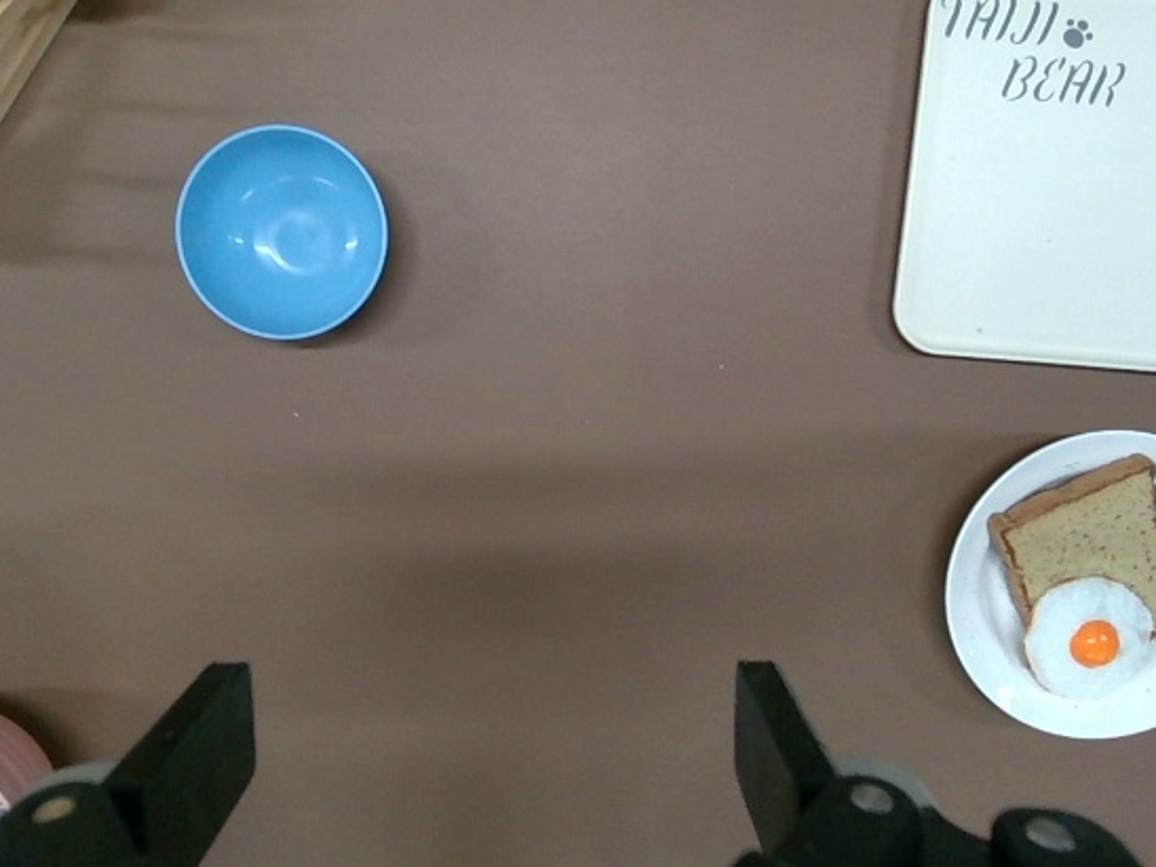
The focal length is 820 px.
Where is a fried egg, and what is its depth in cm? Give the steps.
Pixel: (1087, 636)
Opposite edges: (1026, 639), (1150, 639)
Span in the image = 1150 - 1026 = 124 px
True span: about 8.6 cm
Depth = focal length * true span / span in the image = 820 * 8.6 / 124 = 56.9 cm
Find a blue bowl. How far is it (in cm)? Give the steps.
Pixel: (281, 218)
Opposite edges: (281, 125), (281, 338)
Span in the image = 338 - 125 = 213 px
True span: about 13.8 cm
Depth = focal length * true span / span in the image = 820 * 13.8 / 213 = 53.1 cm
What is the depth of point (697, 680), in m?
0.600
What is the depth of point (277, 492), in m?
0.590
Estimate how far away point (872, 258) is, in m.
0.571
